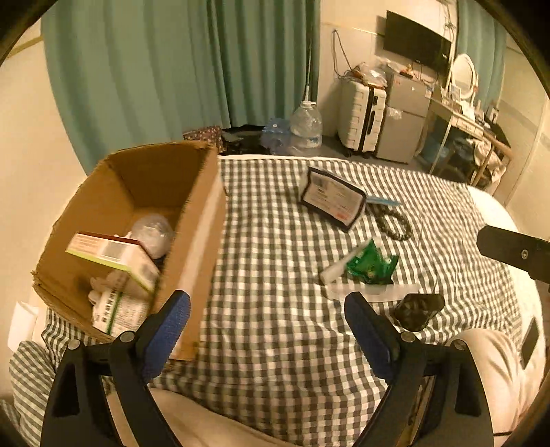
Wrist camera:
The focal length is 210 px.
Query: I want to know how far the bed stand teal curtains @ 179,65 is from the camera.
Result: ~0.950 m
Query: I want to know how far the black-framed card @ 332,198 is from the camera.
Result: ~0.352 m
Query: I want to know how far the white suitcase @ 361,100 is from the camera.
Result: ~1.191 m
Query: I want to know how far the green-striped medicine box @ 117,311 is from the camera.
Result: ~0.179 m
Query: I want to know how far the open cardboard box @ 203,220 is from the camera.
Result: ~0.232 m
